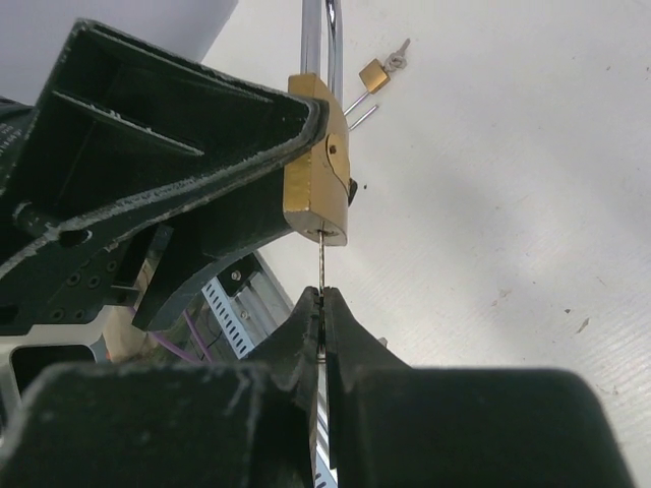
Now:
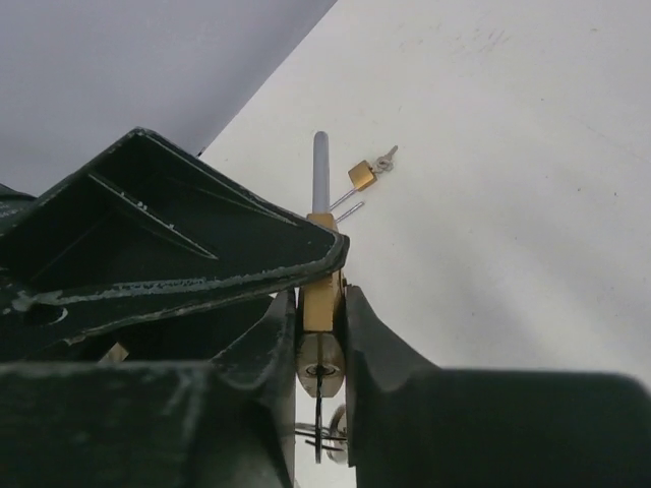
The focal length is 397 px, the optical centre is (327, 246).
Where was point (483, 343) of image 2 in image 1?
[507, 234]
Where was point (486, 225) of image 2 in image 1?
[508, 117]
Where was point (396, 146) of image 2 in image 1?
[408, 40]
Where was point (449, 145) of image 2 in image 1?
[466, 33]
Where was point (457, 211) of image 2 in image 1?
[477, 106]
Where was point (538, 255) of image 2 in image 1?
[562, 144]
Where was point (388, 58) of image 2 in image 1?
out of view
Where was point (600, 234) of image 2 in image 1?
[628, 115]
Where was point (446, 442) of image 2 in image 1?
on the gripper
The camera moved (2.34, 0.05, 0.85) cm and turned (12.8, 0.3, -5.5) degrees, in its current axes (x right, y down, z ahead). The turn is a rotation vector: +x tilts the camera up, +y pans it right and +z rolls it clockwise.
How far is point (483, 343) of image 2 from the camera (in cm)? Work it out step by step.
In image 1: (507, 234)
Lens distortion: small
Without the rotation = (507, 234) rotated by (-12.8, -0.3, 5.5) degrees = (505, 341)
Shift in x = 505 - 483 = 22 px
Pixels from centre = 505 - 327 = 178 px
Depth = (focal length * move right - pixels from centre * move ahead) / shift = (397 * 2.34 - 178 * 0.85) / 22 = (928.98 - 151.3) / 22 = 777.68 / 22 = 35.3 cm
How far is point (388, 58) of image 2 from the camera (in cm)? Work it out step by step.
In image 1: out of view, so can't triangulate
Depth ≈ 51.5 cm
